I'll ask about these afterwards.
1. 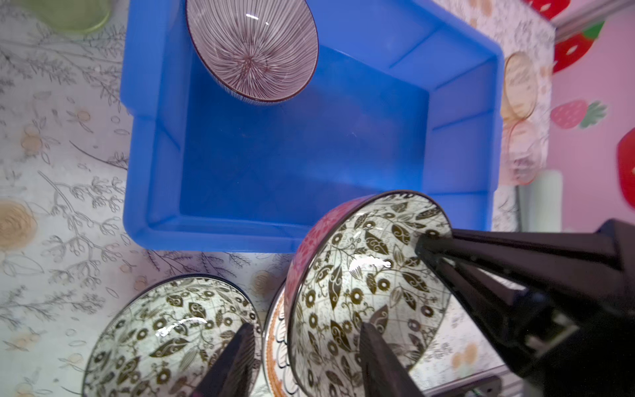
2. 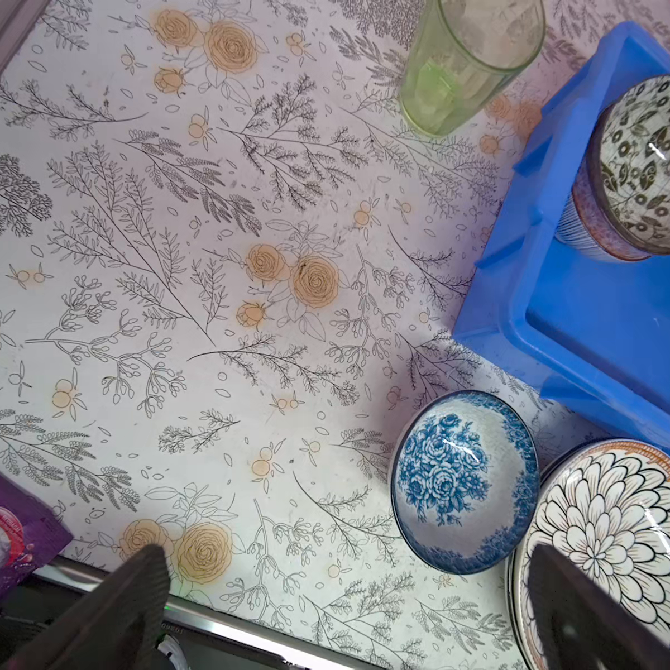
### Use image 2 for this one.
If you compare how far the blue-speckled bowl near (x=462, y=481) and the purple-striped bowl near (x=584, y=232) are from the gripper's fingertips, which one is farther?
the purple-striped bowl

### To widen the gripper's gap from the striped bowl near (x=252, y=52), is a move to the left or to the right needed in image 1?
right

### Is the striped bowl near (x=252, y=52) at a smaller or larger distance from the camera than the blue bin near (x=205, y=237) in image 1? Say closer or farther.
farther

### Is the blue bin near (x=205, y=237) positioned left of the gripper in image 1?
yes

